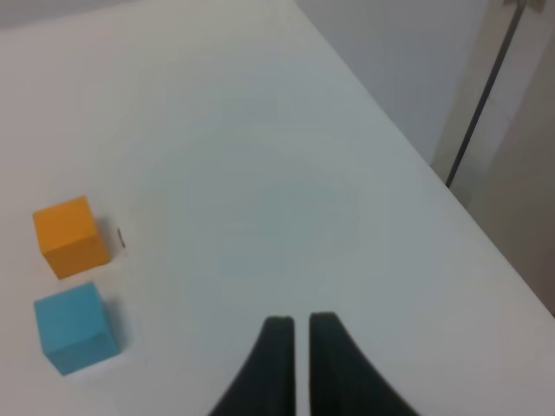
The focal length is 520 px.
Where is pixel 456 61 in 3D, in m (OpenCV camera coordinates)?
(0.144, -0.120, 0.421)

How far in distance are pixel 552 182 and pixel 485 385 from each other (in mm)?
156

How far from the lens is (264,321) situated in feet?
1.234

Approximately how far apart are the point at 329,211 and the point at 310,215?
1.8 cm

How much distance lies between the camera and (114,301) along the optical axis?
1.287 ft

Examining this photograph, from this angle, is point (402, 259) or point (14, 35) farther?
point (14, 35)

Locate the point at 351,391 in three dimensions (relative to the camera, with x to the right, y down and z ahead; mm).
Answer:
(12, 29, 84)

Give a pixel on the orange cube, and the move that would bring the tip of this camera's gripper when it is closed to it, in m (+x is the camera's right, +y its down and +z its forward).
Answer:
(71, 236), offset (-0.154, -0.013, 0.265)

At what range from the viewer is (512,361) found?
354 mm

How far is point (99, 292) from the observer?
39.7 centimetres

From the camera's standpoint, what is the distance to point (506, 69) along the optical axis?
0.384 m

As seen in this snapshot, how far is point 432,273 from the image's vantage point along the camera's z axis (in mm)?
400

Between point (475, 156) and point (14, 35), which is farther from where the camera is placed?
point (14, 35)

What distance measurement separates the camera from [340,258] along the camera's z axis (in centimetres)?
41.0

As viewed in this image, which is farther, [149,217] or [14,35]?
[14,35]

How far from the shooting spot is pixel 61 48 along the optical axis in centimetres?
60.7

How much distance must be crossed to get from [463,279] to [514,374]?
0.076 meters

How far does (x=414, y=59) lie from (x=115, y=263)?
0.311m
